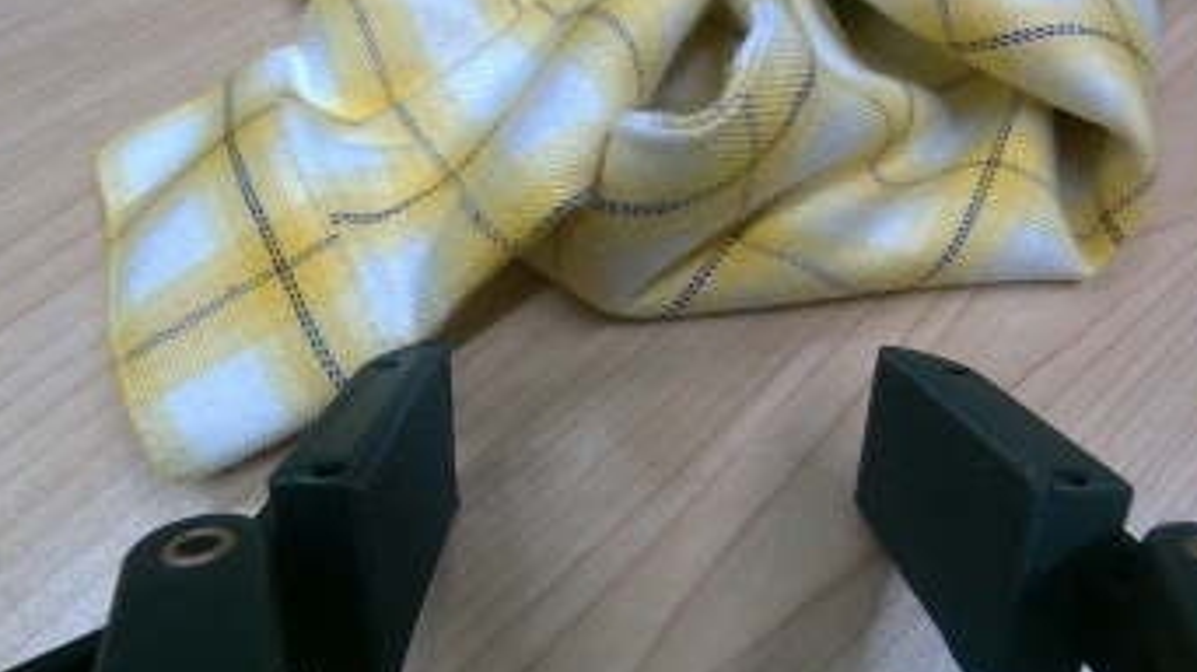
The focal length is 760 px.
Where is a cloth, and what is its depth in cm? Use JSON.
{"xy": [638, 138], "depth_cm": 9.5}
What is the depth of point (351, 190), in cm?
11.6
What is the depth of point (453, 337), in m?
0.120
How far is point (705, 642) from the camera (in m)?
0.098
